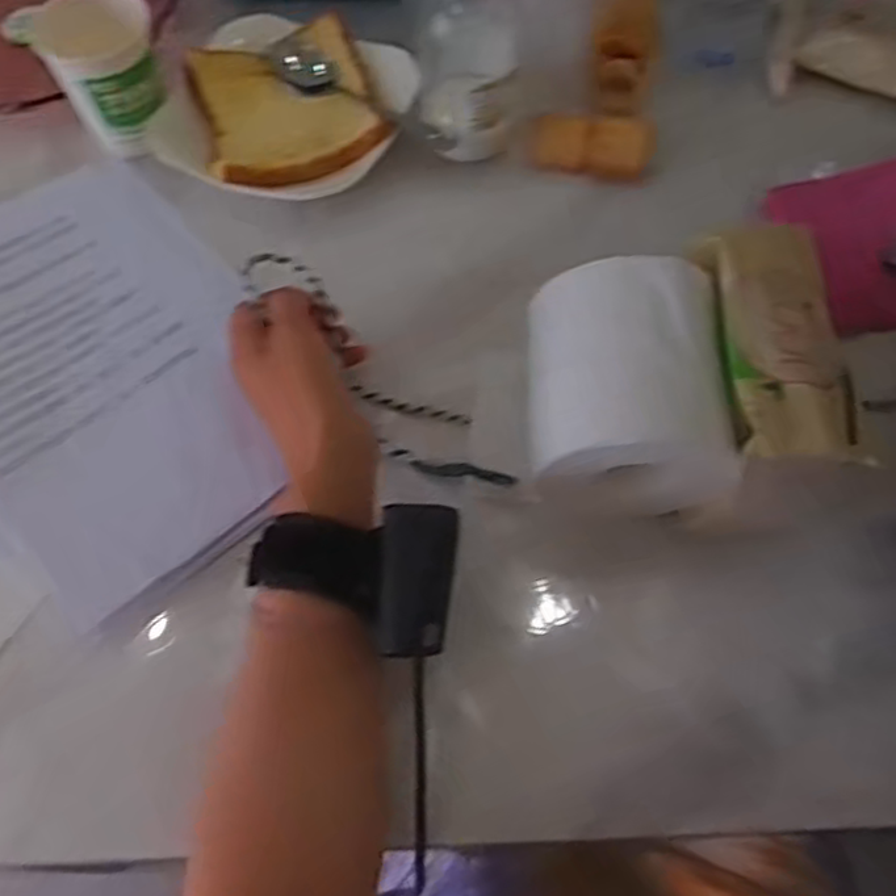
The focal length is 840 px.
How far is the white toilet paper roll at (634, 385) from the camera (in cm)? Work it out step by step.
Edges: (634, 255), (634, 514)
Physical span ≈ 13.5 cm
Span in the image = 514 − 255 = 259 px
Distance = focal length × physical span ÷ span in the image = 840 × 13.5 ÷ 259 = 43.8 cm
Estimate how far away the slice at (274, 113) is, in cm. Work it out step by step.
Edges: (212, 170), (391, 123)
Physical span ≈ 12.9 cm
Span in the image = √((391 − 212)² + (170 − 123)²) = 185 px
Distance = focal length × physical span ÷ span in the image = 840 × 12.9 ÷ 185 = 58.6 cm
